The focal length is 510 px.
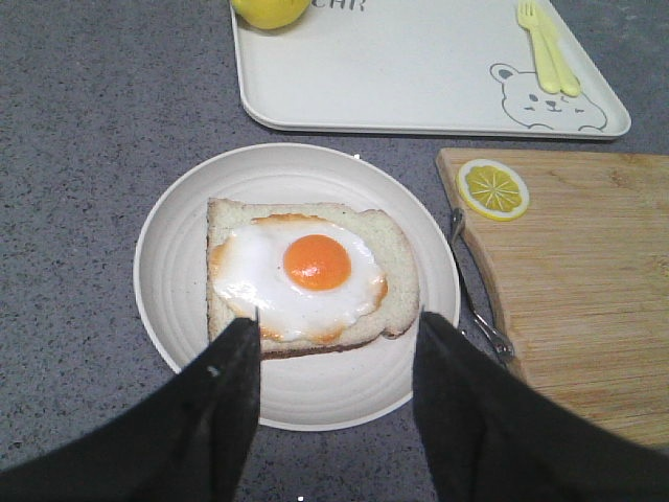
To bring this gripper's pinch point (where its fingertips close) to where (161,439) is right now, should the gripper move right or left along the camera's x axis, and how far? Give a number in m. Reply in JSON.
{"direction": "left", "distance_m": 0.021}

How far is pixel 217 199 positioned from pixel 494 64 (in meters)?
0.355

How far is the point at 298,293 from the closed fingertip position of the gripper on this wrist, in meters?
0.189

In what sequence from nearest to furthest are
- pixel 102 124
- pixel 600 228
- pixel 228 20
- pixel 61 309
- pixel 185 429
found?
pixel 185 429 < pixel 61 309 < pixel 102 124 < pixel 600 228 < pixel 228 20

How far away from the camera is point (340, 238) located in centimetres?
33.2

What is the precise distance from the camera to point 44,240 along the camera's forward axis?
316 millimetres

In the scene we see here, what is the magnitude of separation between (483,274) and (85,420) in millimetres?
261

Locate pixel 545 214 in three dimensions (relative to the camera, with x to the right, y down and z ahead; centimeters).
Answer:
(16.2, -1.2, 40.0)

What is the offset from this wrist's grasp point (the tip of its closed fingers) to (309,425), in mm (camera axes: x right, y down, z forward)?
(-13, 67, 150)

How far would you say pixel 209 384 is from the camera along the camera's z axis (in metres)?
0.082

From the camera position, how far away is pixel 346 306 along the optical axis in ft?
1.012

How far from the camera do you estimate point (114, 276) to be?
31.2 cm

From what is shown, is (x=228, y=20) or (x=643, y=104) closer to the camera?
(x=228, y=20)

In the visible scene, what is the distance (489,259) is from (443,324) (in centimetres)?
26.8

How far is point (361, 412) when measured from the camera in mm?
282

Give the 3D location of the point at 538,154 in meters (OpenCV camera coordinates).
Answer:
(0.174, -0.065, 0.443)

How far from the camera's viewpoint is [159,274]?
1.001ft

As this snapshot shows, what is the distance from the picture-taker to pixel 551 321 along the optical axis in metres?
0.343

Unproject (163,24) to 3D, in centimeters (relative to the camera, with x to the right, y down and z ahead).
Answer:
(-15.1, -18.0, 45.6)

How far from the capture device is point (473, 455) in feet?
0.258

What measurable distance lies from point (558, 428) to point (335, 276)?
0.247m

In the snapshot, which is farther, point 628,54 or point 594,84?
point 628,54

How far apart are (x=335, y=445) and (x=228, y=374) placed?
22.2cm

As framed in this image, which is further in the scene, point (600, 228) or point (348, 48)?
point (348, 48)

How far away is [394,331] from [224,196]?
14.7cm

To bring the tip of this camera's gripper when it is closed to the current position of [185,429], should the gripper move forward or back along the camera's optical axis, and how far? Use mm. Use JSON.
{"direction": "back", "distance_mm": 49}

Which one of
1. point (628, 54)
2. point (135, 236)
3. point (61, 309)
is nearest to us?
point (61, 309)
